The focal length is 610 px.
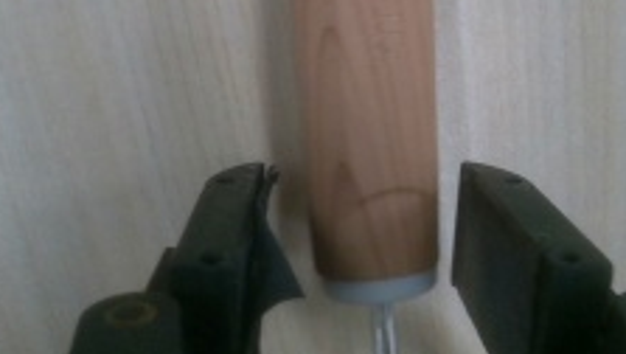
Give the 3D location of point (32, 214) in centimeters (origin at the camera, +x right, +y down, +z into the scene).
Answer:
(-5.7, 0.8, 12.2)

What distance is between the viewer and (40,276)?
4.96 inches

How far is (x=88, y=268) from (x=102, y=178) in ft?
0.07

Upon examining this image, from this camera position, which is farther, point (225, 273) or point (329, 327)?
point (329, 327)

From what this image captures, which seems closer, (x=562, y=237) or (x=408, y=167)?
(x=562, y=237)

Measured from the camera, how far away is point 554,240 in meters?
0.07

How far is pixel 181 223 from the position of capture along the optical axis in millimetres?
127

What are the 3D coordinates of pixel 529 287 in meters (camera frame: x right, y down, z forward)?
(0.026, 0.013, 0.073)

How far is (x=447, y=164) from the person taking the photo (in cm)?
12.5

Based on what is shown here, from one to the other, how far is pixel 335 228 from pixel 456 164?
41 millimetres

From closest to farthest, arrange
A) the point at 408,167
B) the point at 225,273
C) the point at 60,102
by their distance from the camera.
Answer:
the point at 225,273, the point at 408,167, the point at 60,102

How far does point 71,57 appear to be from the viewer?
0.12 meters

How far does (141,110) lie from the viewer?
120mm

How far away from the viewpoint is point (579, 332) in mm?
71

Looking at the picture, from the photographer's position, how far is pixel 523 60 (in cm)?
11.9

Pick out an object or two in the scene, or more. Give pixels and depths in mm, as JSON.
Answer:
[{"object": "strainer", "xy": [366, 88], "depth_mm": 90}]

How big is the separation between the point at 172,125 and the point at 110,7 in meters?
0.03

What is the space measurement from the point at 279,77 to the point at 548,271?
0.230 ft
